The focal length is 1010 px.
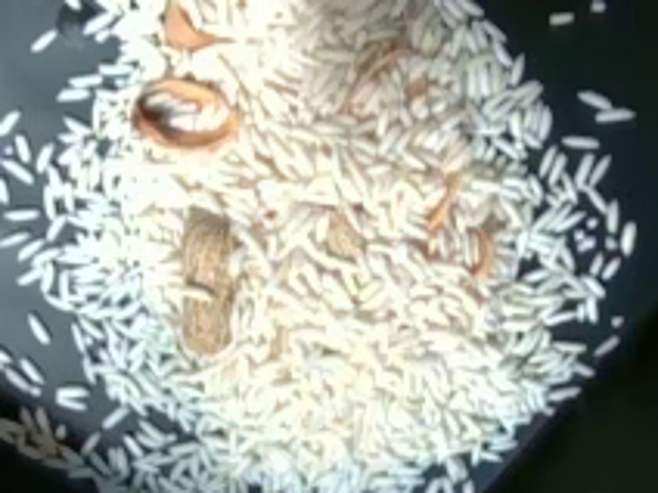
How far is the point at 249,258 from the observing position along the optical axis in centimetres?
19.3

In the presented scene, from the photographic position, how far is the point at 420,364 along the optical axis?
0.205m

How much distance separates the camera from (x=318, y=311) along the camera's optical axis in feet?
0.650

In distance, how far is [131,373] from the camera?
205 mm

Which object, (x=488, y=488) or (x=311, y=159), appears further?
(x=488, y=488)

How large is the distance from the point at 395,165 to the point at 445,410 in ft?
0.179

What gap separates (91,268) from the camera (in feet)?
0.643

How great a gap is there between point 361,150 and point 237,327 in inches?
1.70

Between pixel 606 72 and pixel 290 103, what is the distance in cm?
5.9

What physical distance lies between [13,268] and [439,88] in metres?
0.089

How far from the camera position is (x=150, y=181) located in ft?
0.619

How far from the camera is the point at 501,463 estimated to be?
217mm

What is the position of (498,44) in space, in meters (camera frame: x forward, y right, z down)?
(0.184, 0.031, -0.037)

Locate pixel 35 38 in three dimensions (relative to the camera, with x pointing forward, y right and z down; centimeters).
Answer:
(18.0, -5.3, -3.8)

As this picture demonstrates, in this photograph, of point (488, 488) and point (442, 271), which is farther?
point (488, 488)

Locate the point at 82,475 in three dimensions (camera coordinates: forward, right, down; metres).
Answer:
(0.214, -0.052, 0.048)

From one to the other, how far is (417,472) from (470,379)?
2.5cm

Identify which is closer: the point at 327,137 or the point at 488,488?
the point at 327,137

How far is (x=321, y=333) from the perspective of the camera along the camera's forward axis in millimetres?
200

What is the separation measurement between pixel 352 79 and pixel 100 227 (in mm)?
56

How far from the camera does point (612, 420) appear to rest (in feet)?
0.678
